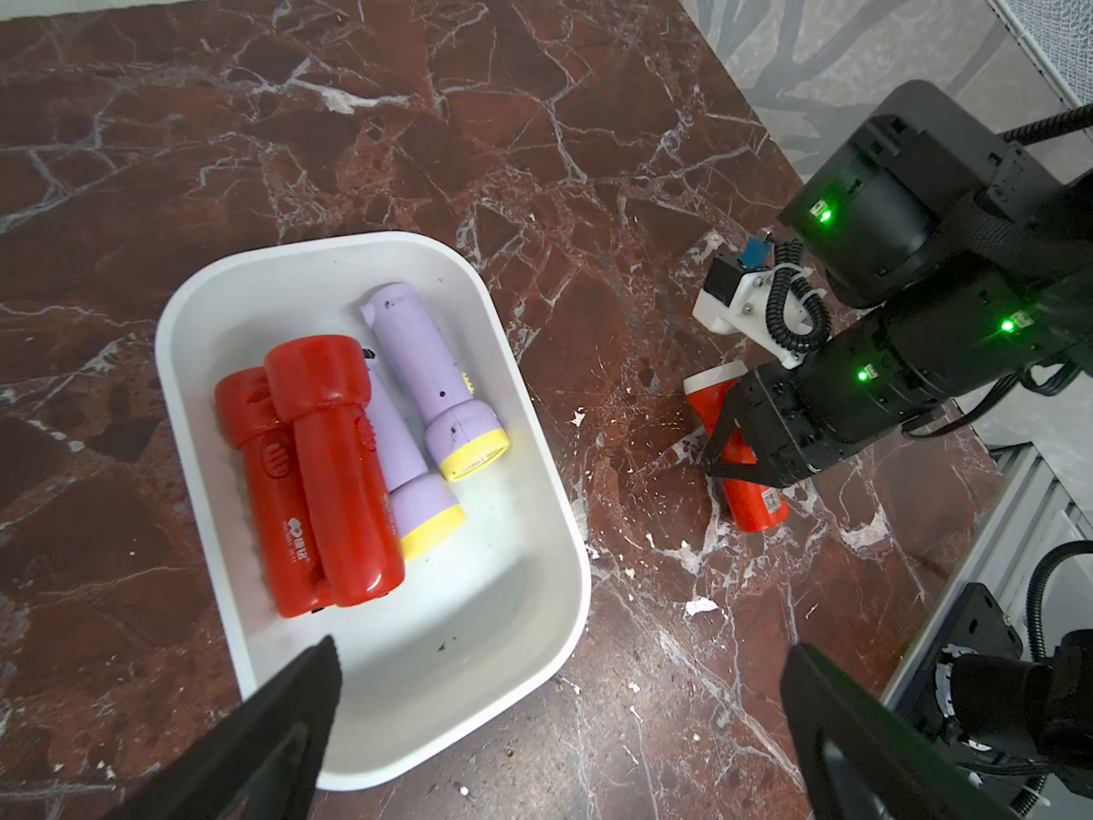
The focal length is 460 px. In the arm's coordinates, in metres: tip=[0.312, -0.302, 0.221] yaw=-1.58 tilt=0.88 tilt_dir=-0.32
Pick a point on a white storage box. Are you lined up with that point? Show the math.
White storage box: pixel (473, 675)
Spot straight below the gripper: (442, 618)
Offset right in the picture ≈ 0.016 m
Offset up in the picture ≈ -0.027 m
Picture right, in the arm's axes = (cos(yaw), sin(yaw)) = (cos(-1.58), sin(-1.58)) = (-0.009, -1.000)
Picture up, in the arm's axes = (-sin(yaw), cos(yaw)) = (1.000, -0.009)
Move = offset right × picture right + offset up × picture up = 0.016 × (-0.009, -1.000) + (-0.027) × (1.000, -0.009) = (-0.027, -0.016) m
Goal = tip + move = (0.312, -0.302) + (-0.027, -0.016) = (0.285, -0.318) m
Distance to move = √((-0.027)² + (-0.016)²) = 0.031 m
Lined up (within 0.02 m)? 0.031 ≥ 0.02, so no
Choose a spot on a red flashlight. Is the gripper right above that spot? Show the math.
Red flashlight: pixel (754, 501)
Spot straight below the gripper: (442, 618)
Offset right in the picture ≈ 0.214 m
Offset up in the picture ≈ 0.071 m
Picture right, in the arm's axes = (cos(yaw), sin(yaw)) = (cos(-1.58), sin(-1.58)) = (-0.009, -1.000)
Picture up, in the arm's axes = (-sin(yaw), cos(yaw)) = (1.000, -0.009)
Move = offset right × picture right + offset up × picture up = 0.214 × (-0.009, -1.000) + 0.071 × (1.000, -0.009) = (0.069, -0.215) m
Goal = tip + move = (0.312, -0.302) + (0.069, -0.215) = (0.381, -0.517) m
Distance to move = √(0.069² + (-0.215)²) = 0.226 m
Lined up (within 0.02 m)? 0.226 ≥ 0.02, so no
